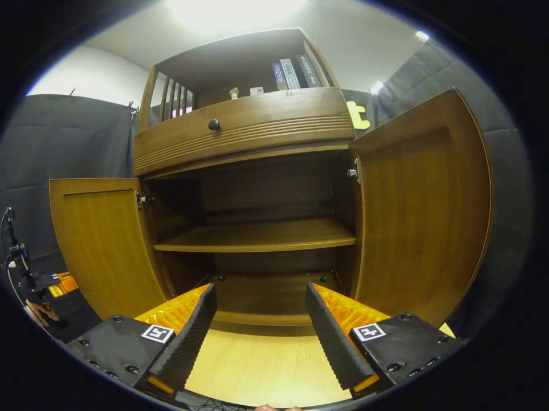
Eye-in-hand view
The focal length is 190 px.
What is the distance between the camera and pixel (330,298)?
Pixel (330,298) sits about 113 mm away.

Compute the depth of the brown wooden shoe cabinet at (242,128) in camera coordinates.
Around 346 mm.

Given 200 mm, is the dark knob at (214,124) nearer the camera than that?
no

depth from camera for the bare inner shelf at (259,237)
The bare inner shelf at (259,237) sits about 498 mm away.

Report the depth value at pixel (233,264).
It's 852 mm away.

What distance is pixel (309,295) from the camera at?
132 mm or so.

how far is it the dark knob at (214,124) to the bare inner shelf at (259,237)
I get 346 mm.

